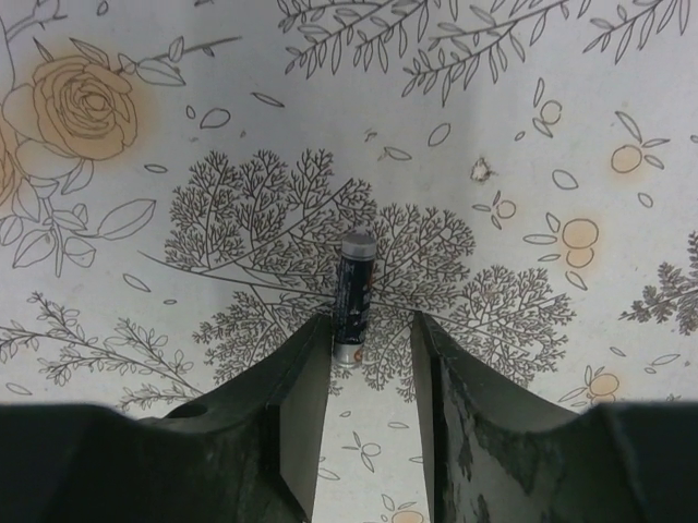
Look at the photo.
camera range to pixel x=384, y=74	12.1 cm.
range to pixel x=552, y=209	13.5 cm.
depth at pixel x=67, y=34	11.9 cm.
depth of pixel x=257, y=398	8.3 cm.
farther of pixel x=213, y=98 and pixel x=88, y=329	Pixel x=88, y=329.
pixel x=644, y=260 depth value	14.0 cm.
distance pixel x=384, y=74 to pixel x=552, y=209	6.1 cm.
